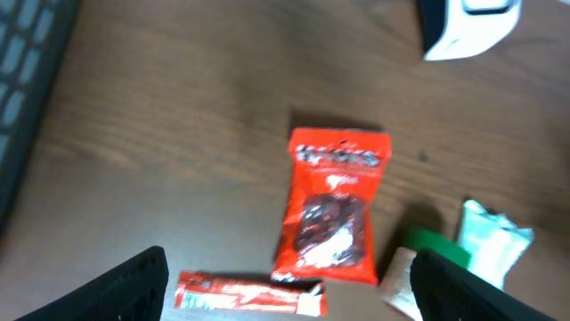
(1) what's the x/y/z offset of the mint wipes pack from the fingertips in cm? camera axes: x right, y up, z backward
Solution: (24.3, -6.1, -23.8)
